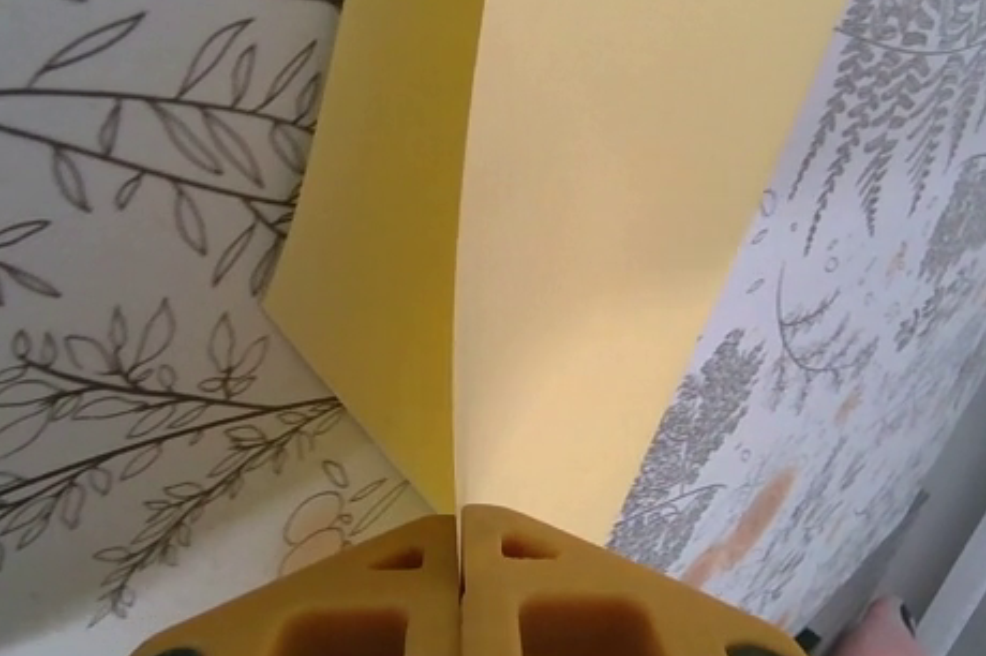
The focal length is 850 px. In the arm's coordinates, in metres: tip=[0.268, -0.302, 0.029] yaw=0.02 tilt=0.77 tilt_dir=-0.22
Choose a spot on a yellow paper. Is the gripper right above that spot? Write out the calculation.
Yellow paper: pixel (571, 76)
Where the gripper would land: (353, 454)
Gap right in the picture ≈ 0.026 m
Gap up in the picture ≈ 0.044 m
Picture right, in the arm's axes = (cos(yaw), sin(yaw)) = (cos(0.02), sin(0.02)) = (1.000, 0.020)
Picture up, in the arm's axes = (-sin(yaw), cos(yaw)) = (-0.020, 1.000)
Move = gap right × picture right + gap up × picture up = 0.026 × (1.000, 0.020) + 0.044 × (-0.020, 1.000) = (0.025, 0.045) m
Target = tip + move = (0.268, -0.302) + (0.025, 0.045) = (0.293, -0.257) m
Length of the move = √(0.025² + 0.045²) = 0.051 m
Lined up (within 0.02 m)? 0.051 ≥ 0.02, so no
